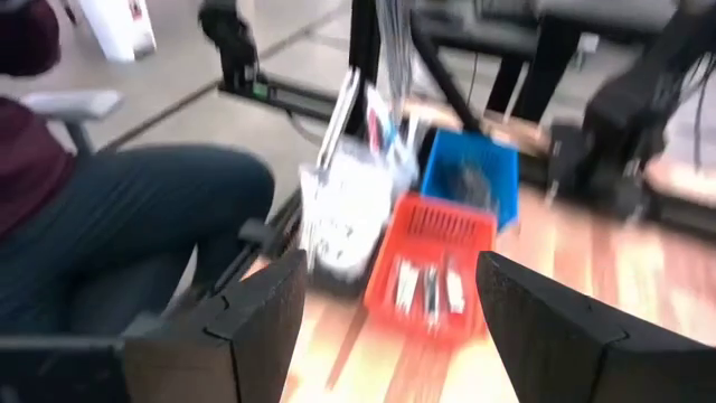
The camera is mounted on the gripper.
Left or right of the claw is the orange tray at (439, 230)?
To reach the orange tray at (439, 230), the hand has to go right.
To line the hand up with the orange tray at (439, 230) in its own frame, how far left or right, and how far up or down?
To center the orange tray at (439, 230) on the tool axis, the gripper moves 0.085 m right and 0.125 m down.
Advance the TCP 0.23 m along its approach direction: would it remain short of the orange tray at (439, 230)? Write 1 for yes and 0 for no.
1
